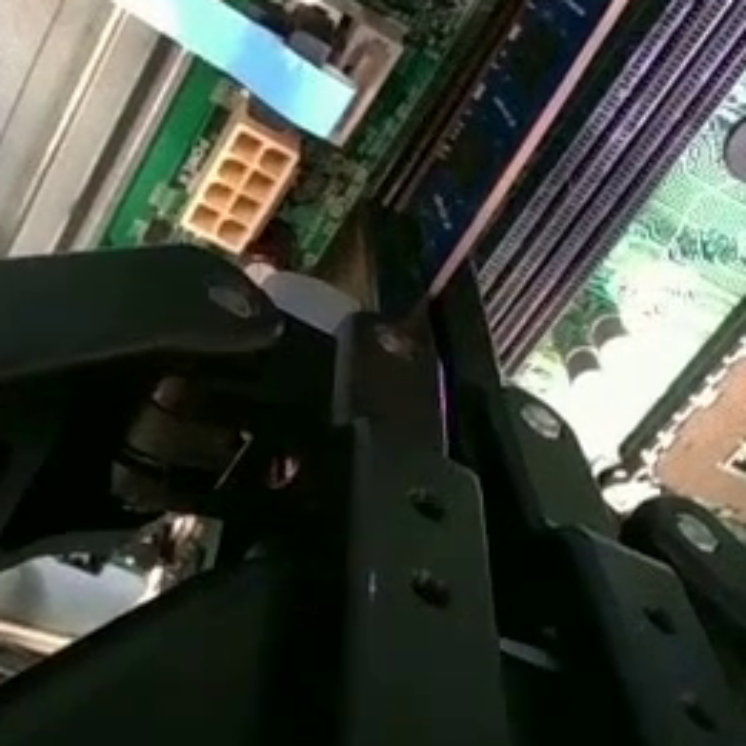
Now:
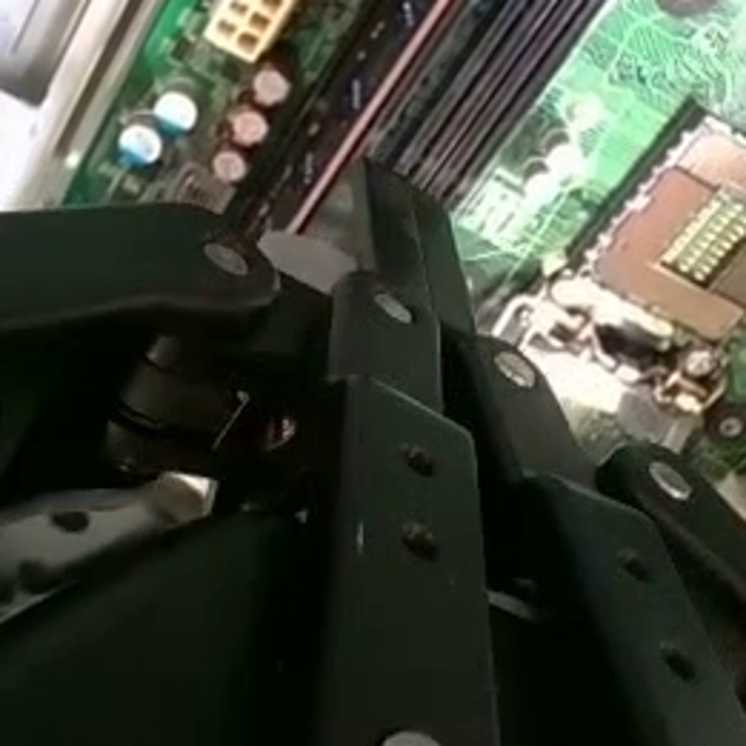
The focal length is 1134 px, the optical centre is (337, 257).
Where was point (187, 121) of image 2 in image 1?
hidden
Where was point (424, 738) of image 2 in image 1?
on the gripper
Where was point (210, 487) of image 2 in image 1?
on the gripper
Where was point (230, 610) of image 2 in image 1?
on the gripper
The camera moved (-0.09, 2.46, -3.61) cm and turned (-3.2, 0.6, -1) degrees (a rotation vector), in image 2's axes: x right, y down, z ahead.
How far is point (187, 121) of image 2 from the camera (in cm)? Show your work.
Same point in image 1: hidden, so can't triangulate
Estimated depth ≈ 21.0 cm
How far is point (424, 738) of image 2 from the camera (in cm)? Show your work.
Same point in image 1: it moves with the camera, so can't triangulate
Estimated depth ≈ 6.4 cm
